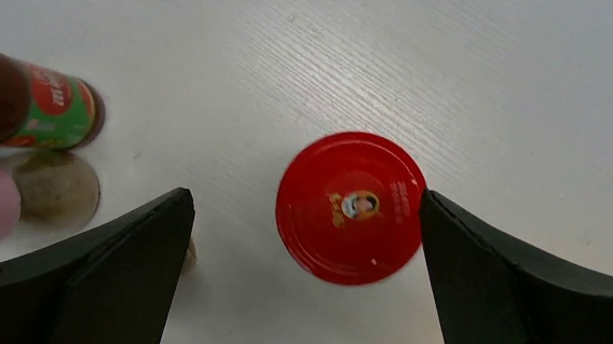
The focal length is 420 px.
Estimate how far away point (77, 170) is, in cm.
29.4
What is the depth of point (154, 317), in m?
0.12
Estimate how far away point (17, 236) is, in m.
0.30
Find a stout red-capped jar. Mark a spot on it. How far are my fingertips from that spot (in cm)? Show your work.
Where the fingertips would meet: pixel (305, 199), depth ≈ 14.9 cm
Stout red-capped jar: pixel (31, 105), depth ≈ 22.8 cm
Forward = object depth - fingertip depth = 22.8 - 14.9 = 7.9 cm
Right of the fingertips ≈ -15.3 cm
Down from the fingertips ≈ -4.2 cm
Straight-line distance = √(forward² + right² + down²) = √(7.9² + (-15.3)² + (-4.2)²) = 17.7 cm
